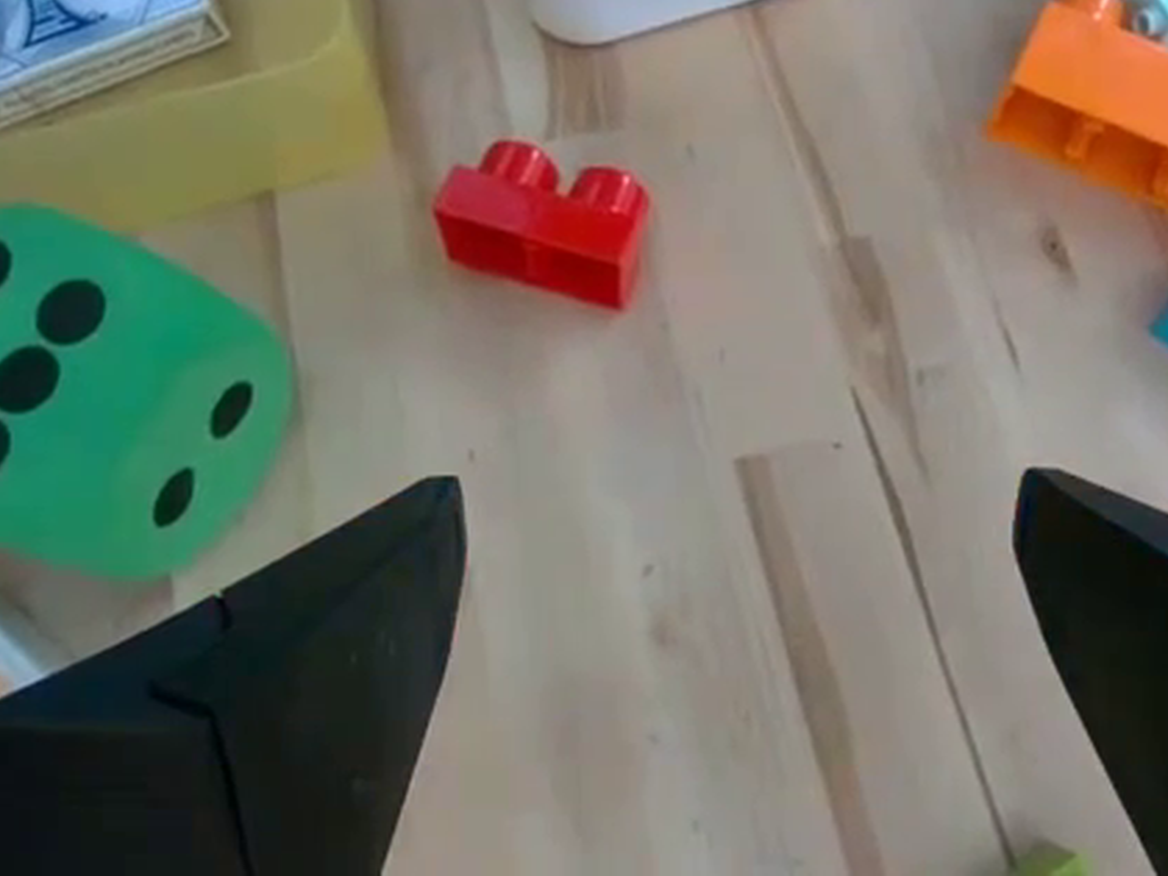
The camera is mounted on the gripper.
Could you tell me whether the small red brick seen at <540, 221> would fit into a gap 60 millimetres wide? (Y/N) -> Y
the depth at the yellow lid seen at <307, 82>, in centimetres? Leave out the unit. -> 26.6
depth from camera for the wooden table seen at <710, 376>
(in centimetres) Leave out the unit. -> 29.7
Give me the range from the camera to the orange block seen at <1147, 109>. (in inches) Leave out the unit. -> 11.5
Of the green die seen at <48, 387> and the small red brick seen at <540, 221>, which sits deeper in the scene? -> small red brick
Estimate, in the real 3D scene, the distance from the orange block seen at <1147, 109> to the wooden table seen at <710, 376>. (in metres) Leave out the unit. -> 0.166
